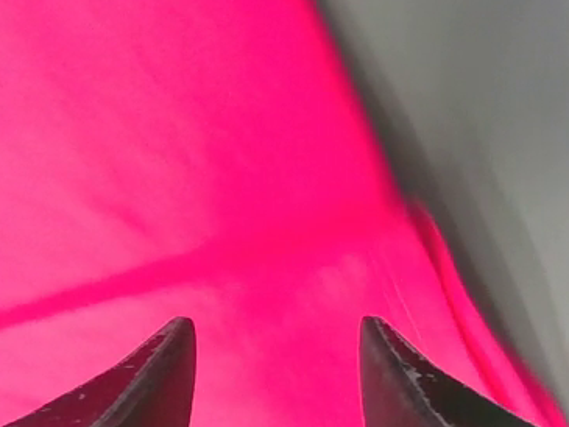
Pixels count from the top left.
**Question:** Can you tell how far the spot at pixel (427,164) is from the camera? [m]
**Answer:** 0.192

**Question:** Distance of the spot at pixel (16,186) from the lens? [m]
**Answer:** 0.275

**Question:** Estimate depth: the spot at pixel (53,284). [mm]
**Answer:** 287

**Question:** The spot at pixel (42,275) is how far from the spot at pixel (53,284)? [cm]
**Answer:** 0.7

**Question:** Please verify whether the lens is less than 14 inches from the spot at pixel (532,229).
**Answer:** Yes

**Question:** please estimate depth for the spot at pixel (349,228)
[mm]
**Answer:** 208

